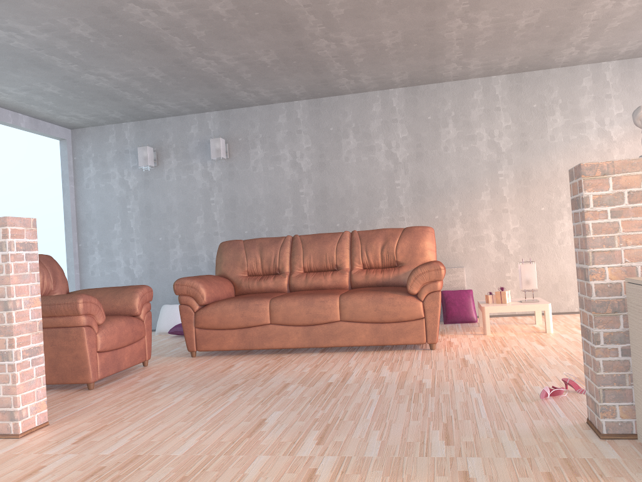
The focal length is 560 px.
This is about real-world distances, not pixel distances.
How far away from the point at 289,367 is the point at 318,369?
239 millimetres

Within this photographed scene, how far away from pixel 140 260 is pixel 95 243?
619 millimetres

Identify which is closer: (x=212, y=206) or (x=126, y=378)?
(x=126, y=378)

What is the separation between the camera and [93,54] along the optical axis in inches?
174

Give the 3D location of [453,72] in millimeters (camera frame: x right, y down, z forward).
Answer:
(1313, -1667, 5507)

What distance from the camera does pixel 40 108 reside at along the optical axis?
578 cm

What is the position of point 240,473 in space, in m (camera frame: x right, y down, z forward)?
(-0.29, 0.85, 2.02)

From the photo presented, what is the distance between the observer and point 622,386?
82.9 inches

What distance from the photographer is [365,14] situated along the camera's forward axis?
4.01 meters

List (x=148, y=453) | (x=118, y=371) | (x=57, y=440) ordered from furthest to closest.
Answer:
(x=118, y=371) → (x=57, y=440) → (x=148, y=453)

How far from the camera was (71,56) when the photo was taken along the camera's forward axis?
4424 millimetres

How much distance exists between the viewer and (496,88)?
225 inches

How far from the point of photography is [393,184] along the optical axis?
5924 mm

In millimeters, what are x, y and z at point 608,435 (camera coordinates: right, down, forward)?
(1091, 739, 2110)

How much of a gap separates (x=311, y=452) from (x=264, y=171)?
438 cm

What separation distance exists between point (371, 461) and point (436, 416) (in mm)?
593

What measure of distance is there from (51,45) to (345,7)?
2.23 m

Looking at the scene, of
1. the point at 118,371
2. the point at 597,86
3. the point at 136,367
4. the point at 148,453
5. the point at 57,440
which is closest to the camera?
the point at 148,453

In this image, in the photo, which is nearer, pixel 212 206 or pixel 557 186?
pixel 557 186

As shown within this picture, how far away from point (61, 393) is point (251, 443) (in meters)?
1.83

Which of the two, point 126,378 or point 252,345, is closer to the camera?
point 126,378

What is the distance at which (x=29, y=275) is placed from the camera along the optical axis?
9.13ft

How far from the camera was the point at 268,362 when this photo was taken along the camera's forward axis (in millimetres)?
4104
